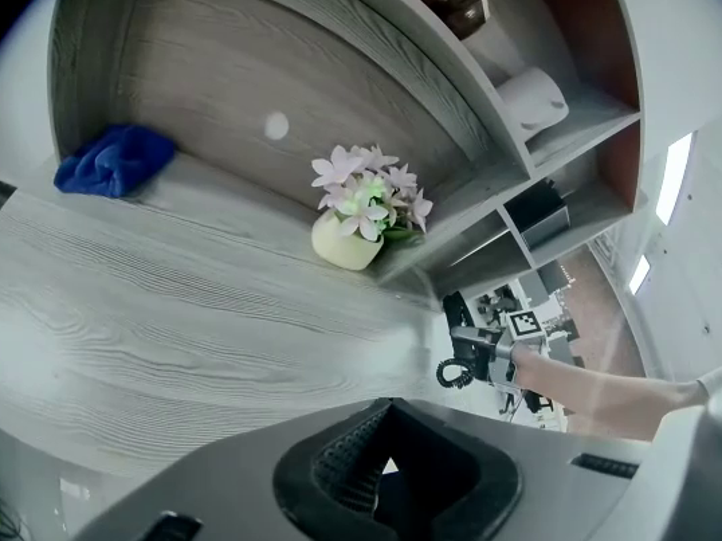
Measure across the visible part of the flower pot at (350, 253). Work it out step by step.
Actual size: about 12.0 cm
Edges: (312, 226), (371, 258)
Apparent size = sqrt((371 - 312)^2 + (258 - 226)^2) = 67 px
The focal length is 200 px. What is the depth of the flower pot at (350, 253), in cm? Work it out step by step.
Distance = focal length * actual size / apparent size = 200 * 12.0 / 67 = 35.8 cm
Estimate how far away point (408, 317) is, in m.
0.458
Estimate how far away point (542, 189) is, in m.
0.351
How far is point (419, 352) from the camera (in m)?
0.433
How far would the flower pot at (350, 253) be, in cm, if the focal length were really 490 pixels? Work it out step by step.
Distance = focal length * actual size / apparent size = 490 * 12.0 / 67 = 87.8 cm
